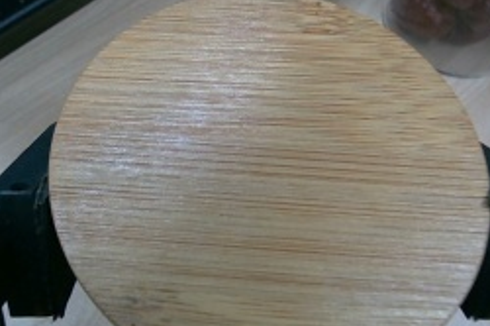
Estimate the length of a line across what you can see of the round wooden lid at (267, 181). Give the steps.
Physical size ~ 7.5 cm
Opposite edges: (49, 181), (489, 181)
Size in the image = 489 - 49 = 440 px
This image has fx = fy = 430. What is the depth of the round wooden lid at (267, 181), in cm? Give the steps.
Distance = focal length * physical size / size in the image = 430 * 7.5 / 440 = 7.3 cm
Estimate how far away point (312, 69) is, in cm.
8.0
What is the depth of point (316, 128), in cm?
7.5
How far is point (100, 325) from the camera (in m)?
0.13
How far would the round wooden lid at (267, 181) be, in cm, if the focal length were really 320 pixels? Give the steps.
Distance = focal length * physical size / size in the image = 320 * 7.5 / 440 = 5.5 cm
